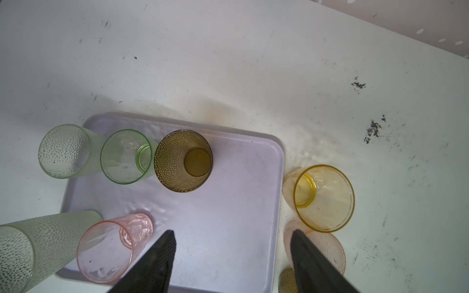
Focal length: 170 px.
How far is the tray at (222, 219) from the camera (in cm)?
31.1
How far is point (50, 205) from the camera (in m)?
0.302
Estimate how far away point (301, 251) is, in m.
0.081
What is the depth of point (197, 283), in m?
0.285
